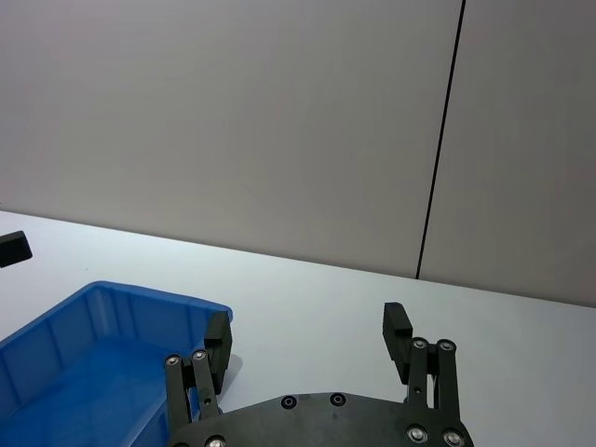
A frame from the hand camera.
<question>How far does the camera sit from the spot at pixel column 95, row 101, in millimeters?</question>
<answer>It's 633 millimeters away.</answer>
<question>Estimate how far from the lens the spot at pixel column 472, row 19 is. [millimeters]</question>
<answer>Maybe 437 millimeters.</answer>
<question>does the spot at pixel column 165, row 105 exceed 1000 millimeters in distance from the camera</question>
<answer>no</answer>
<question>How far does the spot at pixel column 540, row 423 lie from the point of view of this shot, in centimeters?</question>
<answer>Its depth is about 34.0 centimeters.</answer>
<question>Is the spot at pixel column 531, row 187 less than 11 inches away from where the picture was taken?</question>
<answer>no</answer>
